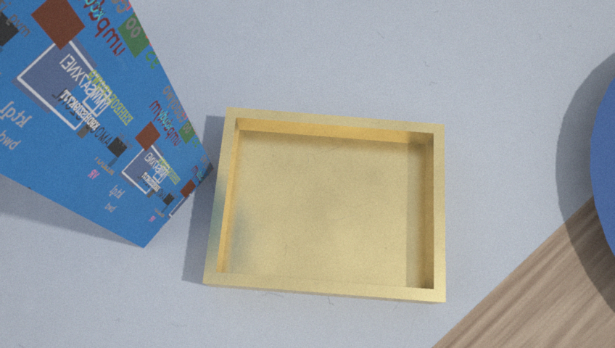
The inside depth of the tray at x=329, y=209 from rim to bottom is 0.02 meters.
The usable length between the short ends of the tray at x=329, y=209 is 0.12 meters.
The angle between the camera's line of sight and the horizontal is 73 degrees.
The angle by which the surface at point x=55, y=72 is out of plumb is 0 degrees.
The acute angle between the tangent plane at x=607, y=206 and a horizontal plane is 17 degrees.
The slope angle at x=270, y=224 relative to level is 0 degrees.
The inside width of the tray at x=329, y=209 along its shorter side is 0.09 meters.
